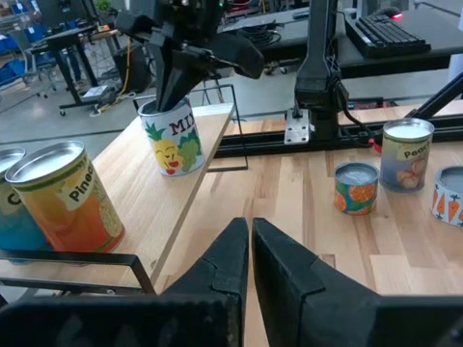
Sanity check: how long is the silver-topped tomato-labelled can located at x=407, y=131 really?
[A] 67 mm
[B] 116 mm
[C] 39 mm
B
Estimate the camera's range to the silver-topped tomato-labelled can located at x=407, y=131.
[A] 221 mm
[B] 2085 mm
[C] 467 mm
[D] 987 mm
C
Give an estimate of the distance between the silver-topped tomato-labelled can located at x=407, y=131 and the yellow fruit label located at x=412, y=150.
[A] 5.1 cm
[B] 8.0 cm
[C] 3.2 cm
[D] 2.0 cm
C
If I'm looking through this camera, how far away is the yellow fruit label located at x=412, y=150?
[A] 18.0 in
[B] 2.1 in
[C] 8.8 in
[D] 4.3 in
A
